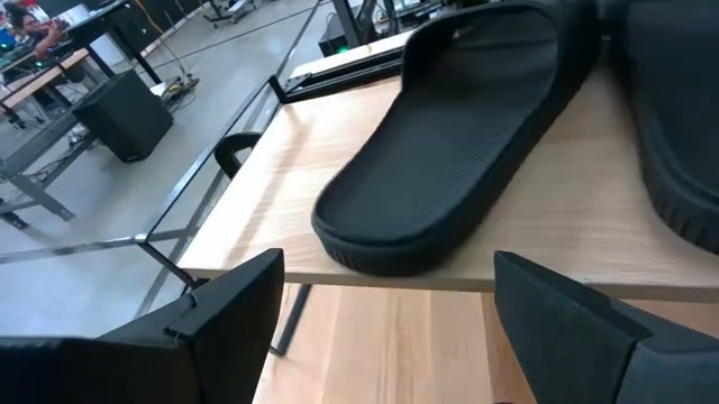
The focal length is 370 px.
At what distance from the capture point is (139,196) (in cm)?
283.6

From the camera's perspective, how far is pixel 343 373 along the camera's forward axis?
1.046ft

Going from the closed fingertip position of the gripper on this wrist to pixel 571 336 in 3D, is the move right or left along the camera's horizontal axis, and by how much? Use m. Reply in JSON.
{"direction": "right", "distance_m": 0.032}

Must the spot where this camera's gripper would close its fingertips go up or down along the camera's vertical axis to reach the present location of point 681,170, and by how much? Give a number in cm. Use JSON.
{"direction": "up", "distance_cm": 3.2}

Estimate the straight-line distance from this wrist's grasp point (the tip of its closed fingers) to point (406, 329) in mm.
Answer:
238

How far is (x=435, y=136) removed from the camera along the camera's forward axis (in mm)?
220

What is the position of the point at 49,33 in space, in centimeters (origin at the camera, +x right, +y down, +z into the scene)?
(-276.2, -152.4, 319.2)

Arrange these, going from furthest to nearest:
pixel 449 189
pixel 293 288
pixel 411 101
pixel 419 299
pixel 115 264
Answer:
pixel 115 264 > pixel 293 288 > pixel 419 299 > pixel 411 101 > pixel 449 189

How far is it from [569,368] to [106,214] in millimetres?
3439

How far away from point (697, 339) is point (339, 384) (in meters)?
0.30

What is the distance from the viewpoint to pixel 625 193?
6.54 inches

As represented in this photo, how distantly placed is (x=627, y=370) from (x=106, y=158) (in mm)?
4504

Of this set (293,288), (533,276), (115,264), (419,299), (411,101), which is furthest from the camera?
(115,264)

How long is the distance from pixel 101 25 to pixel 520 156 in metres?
4.56

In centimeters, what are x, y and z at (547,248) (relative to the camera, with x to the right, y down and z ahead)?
(8.3, 1.9, 16.1)

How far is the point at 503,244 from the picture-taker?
6.68 inches

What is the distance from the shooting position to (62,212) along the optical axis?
122.33 inches

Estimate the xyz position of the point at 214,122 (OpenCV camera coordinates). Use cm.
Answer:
(-135.1, -75.1, 331.5)

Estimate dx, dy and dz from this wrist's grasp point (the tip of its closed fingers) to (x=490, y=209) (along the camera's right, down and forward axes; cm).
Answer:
(5.6, -1.7, 7.8)

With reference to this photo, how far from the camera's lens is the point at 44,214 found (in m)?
3.27

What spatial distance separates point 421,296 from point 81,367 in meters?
0.33

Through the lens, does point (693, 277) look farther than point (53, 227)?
No

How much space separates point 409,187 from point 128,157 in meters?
3.96

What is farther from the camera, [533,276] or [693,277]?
[693,277]

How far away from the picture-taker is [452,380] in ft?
0.93

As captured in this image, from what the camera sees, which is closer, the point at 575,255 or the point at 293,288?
the point at 575,255

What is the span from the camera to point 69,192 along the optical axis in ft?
11.22
